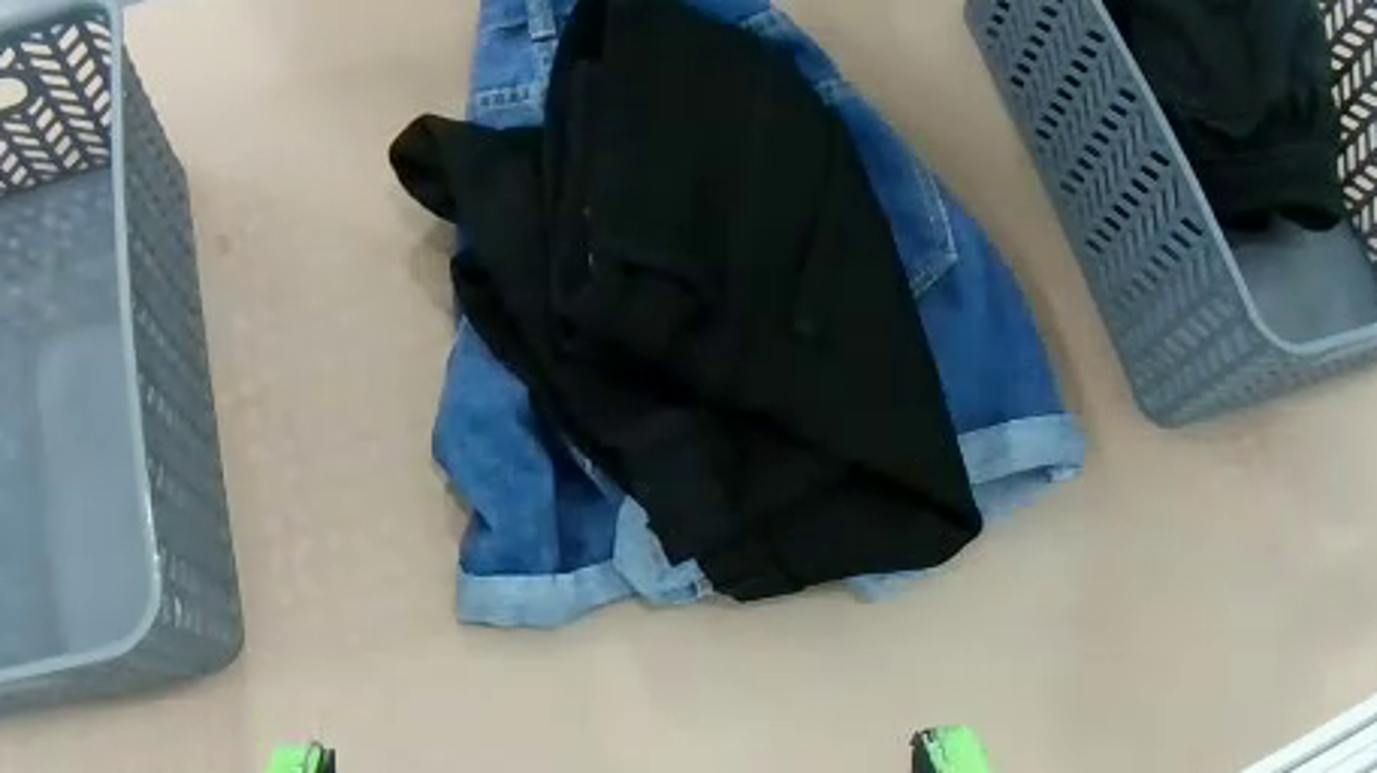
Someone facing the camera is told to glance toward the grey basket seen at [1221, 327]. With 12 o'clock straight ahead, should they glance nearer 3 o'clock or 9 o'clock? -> 9 o'clock.
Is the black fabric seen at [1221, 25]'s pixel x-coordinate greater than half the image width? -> Yes.
